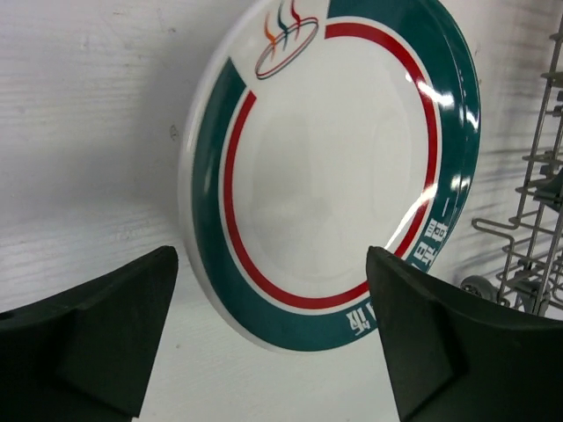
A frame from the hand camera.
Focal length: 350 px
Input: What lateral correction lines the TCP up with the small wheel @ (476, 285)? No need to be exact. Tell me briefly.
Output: Roughly 8 in right.
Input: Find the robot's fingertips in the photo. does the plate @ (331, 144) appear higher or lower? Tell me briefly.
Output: The plate @ (331, 144) is higher in the photo.
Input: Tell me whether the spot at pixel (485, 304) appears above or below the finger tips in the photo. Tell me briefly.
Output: In the photo, the spot at pixel (485, 304) is below the finger tips.
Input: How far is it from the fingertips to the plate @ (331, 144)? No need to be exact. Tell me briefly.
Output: Approximately 4 in.
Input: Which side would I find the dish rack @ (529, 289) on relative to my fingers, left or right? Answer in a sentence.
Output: The answer is right.
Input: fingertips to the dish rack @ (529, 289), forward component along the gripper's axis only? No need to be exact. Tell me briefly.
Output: 2 in along the approach axis.
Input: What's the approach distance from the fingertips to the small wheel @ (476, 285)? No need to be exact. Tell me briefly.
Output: Close to 3 in.
